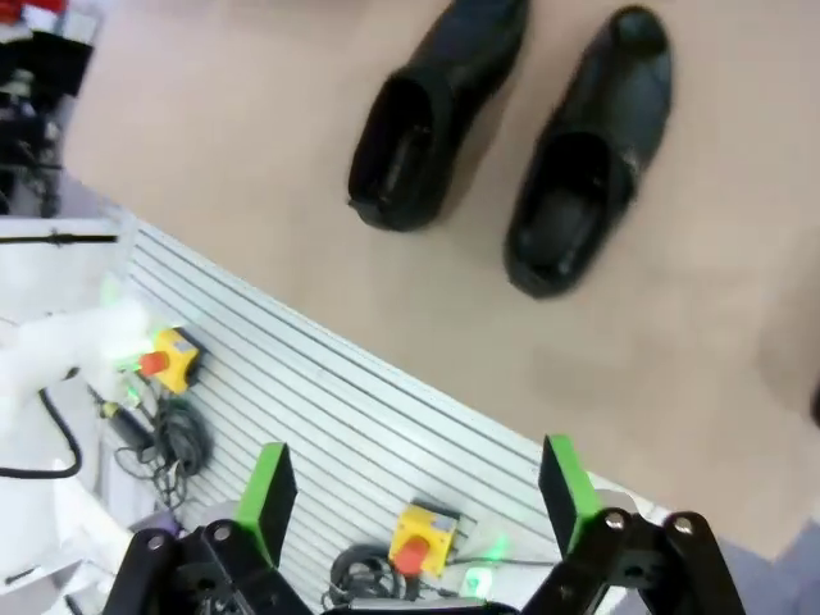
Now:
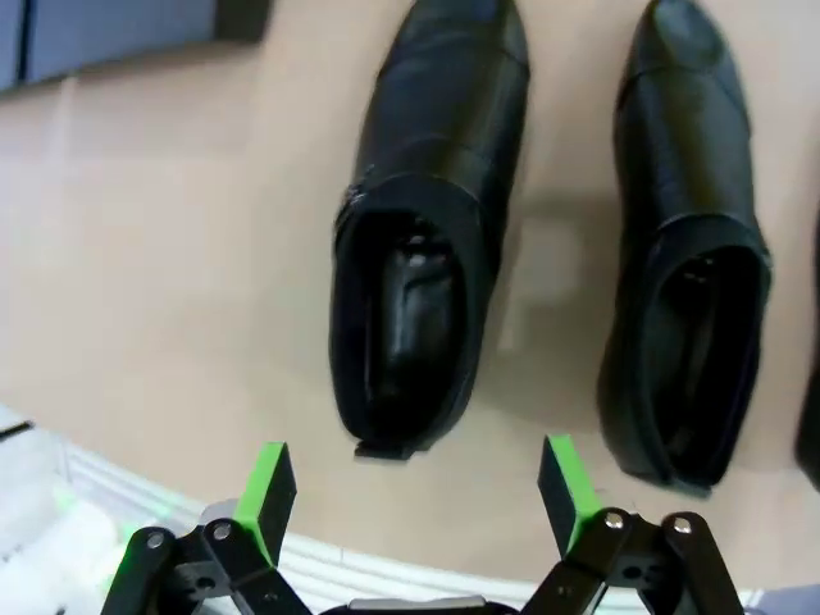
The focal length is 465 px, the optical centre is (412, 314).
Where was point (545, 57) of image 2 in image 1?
[541, 33]
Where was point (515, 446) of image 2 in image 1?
[454, 271]
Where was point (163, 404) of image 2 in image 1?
[235, 199]
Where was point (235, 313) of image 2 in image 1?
[306, 145]
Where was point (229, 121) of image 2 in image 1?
[340, 30]
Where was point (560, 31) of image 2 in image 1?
[556, 19]
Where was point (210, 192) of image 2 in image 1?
[315, 70]
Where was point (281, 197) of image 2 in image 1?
[357, 82]
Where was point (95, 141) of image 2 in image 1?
[244, 21]
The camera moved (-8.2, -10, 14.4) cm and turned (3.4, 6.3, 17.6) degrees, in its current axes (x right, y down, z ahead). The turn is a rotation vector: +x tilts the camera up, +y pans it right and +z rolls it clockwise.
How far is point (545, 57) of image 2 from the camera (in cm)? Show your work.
In image 1: (541, 33)
Lens distortion: too large to triangulate
Depth ≈ 24.2 cm
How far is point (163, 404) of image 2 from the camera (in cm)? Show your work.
In image 1: (235, 199)
Lens distortion: too large to triangulate
Depth ≈ 33.4 cm
